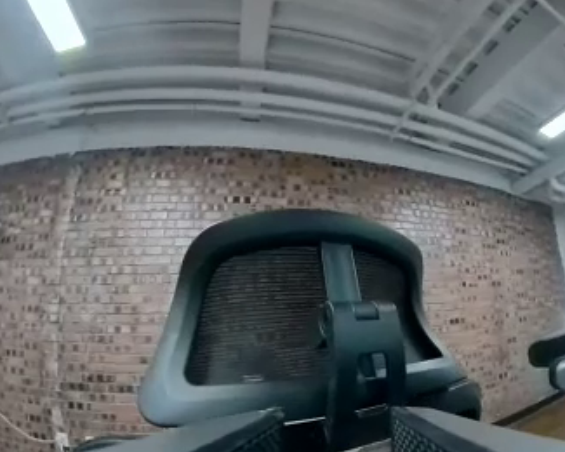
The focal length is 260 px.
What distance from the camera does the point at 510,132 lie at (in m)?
2.18

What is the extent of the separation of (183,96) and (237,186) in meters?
0.71

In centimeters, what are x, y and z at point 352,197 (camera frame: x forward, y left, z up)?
(198.6, -52.2, 23.1)

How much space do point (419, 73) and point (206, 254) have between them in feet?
7.11

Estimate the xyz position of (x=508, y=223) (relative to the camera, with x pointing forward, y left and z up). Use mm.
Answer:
(2127, -2311, 141)

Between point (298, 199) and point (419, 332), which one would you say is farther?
point (298, 199)

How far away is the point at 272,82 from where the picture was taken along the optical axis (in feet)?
5.49

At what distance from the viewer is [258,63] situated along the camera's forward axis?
5.600ft

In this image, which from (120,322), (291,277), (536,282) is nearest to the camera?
(291,277)

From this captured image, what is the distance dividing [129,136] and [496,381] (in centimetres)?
364.9

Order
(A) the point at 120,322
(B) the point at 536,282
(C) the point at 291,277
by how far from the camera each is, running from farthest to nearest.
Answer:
(B) the point at 536,282, (A) the point at 120,322, (C) the point at 291,277

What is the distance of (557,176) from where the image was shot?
70.29 inches

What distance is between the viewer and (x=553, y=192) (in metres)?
1.93

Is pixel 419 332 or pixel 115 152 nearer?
pixel 419 332

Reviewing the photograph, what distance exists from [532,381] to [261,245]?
10.088 feet

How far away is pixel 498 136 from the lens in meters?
1.80

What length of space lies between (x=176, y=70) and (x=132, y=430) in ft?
7.25

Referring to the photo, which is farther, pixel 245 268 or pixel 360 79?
pixel 360 79

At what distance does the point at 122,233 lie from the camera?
5.669 feet

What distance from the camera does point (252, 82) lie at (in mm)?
1807

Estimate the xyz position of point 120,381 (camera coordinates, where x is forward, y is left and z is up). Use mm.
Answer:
(1389, 1058, -892)

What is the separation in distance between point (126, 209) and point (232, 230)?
6.099ft

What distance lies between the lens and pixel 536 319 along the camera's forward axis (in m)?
1.76
